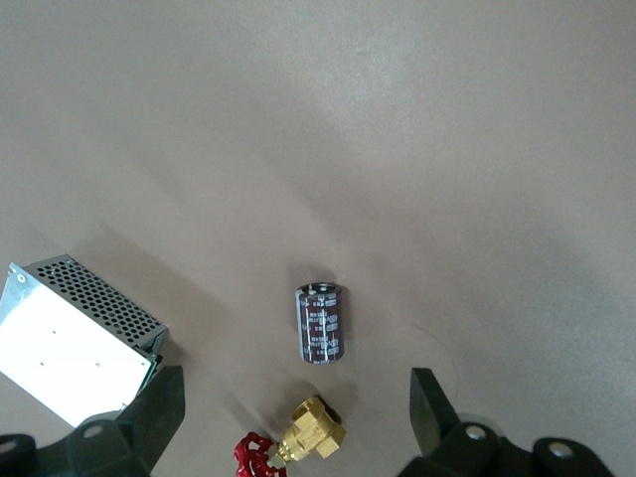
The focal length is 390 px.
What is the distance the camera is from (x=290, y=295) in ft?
0.899

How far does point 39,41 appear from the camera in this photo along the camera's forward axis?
0.279m

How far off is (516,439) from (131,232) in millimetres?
312

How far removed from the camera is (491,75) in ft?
0.709

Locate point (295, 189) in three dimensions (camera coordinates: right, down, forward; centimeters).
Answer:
(-1.7, -3.6, 25.7)

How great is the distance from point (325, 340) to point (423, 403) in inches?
4.70

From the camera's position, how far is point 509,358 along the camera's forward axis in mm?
246

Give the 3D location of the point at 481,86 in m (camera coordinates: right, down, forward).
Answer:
(0.092, -0.089, 0.219)

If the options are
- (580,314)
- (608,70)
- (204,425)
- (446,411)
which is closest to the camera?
(446,411)

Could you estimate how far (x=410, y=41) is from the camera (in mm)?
222

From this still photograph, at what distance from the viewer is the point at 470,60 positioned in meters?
0.217

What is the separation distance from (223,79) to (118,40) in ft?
0.272

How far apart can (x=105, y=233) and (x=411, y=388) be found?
0.262 m

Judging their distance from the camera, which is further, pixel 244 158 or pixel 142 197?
pixel 142 197

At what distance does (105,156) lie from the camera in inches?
11.26

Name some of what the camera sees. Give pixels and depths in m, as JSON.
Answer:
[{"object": "brown worktop", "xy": [348, 129], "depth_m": 0.241}, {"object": "red handwheel", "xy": [257, 459], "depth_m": 0.275}]

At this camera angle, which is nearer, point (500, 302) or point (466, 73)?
point (466, 73)

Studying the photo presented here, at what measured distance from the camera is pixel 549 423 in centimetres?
24.8
